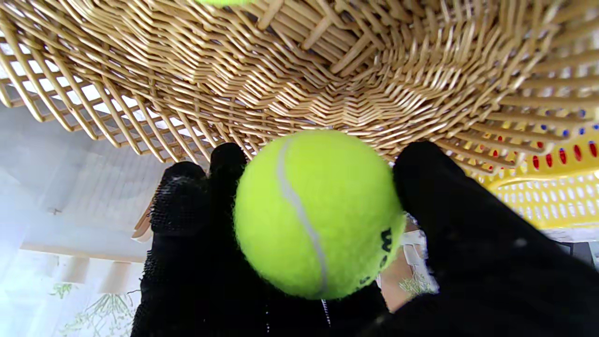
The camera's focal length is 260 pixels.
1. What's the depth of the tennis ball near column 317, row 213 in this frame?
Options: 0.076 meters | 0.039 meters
0.076 meters
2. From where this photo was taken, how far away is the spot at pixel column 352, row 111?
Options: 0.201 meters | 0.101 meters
0.201 meters
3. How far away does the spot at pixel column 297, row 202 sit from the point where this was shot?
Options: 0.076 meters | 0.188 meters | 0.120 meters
0.076 meters
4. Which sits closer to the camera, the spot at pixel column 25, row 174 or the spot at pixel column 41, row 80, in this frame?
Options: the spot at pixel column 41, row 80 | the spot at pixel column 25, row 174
the spot at pixel column 41, row 80
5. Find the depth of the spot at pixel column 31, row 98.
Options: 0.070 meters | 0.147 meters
0.147 meters
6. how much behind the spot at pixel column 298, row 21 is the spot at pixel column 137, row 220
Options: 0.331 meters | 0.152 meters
0.331 meters
